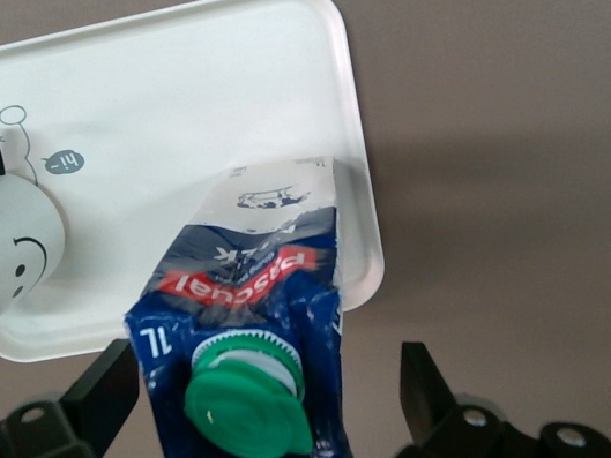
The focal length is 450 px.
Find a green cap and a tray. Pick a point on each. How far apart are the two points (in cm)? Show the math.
Green cap: pixel (245, 390), depth ~ 11.0 cm
Tray: pixel (121, 114), depth ~ 29.5 cm
Offset across the image ~ 14.6 cm
Depth offset = 29.5 - 11.0 = 18.5 cm
Distance = sqrt(offset across the image**2 + depth offset**2) = sqrt(14.6**2 + 18.5**2) = 23.6 cm
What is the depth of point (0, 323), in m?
0.339
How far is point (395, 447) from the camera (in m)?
0.361
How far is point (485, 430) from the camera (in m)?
0.099
